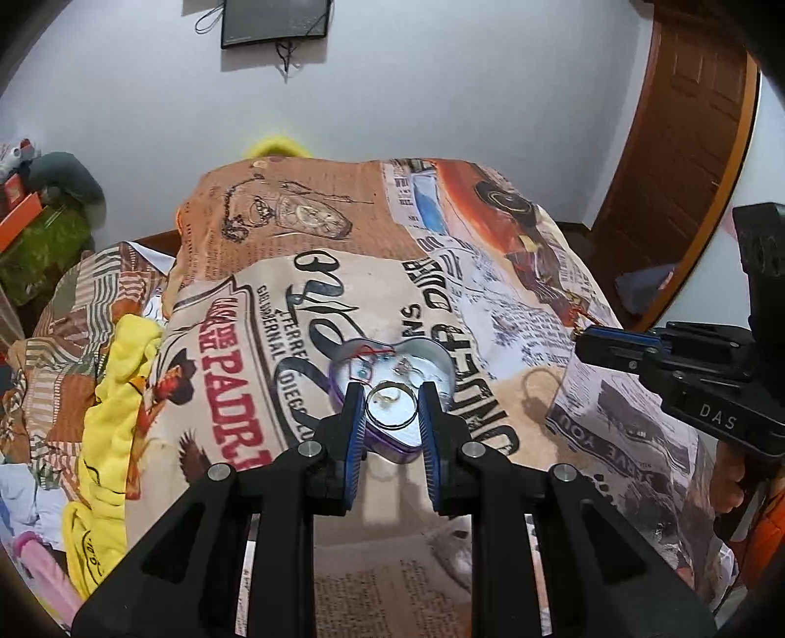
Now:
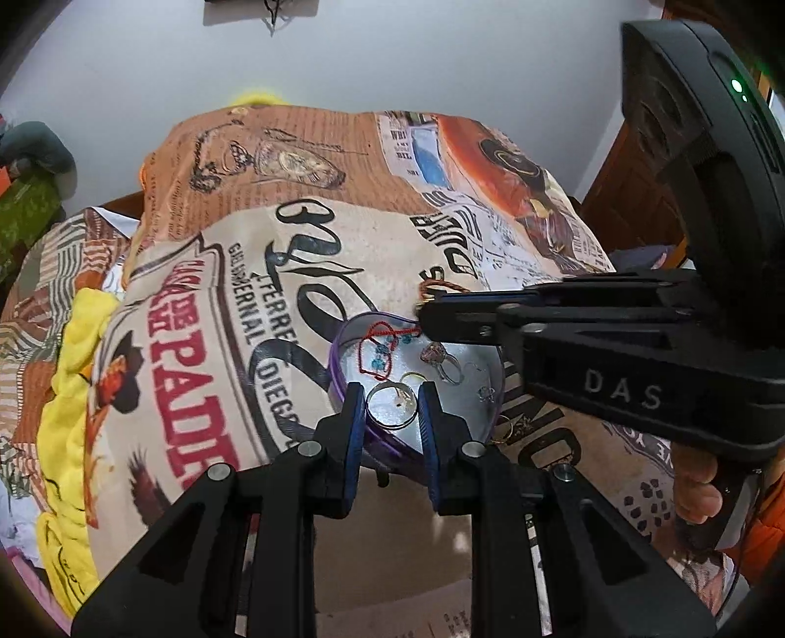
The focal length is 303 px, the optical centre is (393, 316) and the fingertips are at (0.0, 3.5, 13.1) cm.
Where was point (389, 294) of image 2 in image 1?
[376, 325]
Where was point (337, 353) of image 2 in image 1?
[335, 367]
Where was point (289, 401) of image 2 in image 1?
[300, 399]
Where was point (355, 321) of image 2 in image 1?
[349, 345]
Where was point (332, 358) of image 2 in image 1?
[331, 371]
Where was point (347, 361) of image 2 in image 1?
[341, 373]
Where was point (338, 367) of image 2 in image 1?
[334, 378]
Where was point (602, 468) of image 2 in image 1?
[542, 459]
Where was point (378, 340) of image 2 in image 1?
[363, 358]
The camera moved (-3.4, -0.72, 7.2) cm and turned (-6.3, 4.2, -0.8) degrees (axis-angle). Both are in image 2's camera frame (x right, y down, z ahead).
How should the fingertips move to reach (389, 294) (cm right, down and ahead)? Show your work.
Same point in image 1: (376, 325)
Lens distortion: small
Without the rotation = (376, 325) rotated by (6.3, -4.2, 0.8) degrees = (354, 291)
Disparity in x = 354 - 389 = -35 px
Pixels from centre = 354 - 393 = -39 px
Depth = (focal length * move right - pixels from centre * move ahead) / disparity = (303 * (-3.4) - (-39) * 7.2) / (-35) = (-1030.2 - (-280.8)) / (-35) = -749.4 / (-35) = 21.4 cm
Right of the camera = (x - centre x) * depth / focal length = (389 - 393) * 21.4 / 303 = -0.3 cm
Down from the camera = (y - centre y) * depth / focal length = (294 - 316) * 21.4 / 303 = -1.6 cm
Offset = (right, down, depth) - fingertips = (-0.3, -1.6, 21.4) - (0.0, 3.5, 13.1) = (-0.3, -5.1, 8.3) cm
Between the fingers? no
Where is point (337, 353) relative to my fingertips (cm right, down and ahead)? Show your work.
Same point in image 1: (335, 367)
Lens distortion: too large to triangulate
Depth ~ 15.6 cm
Right of the camera = (x - centre x) * depth / focal length = (337 - 393) * 15.6 / 303 = -2.9 cm
Down from the camera = (y - centre y) * depth / focal length = (353 - 316) * 15.6 / 303 = 1.9 cm
Offset = (right, down, depth) - fingertips = (-2.9, 1.9, 15.6) - (0.0, 3.5, 13.1) = (-2.9, -1.6, 2.5) cm
Between the fingers? no
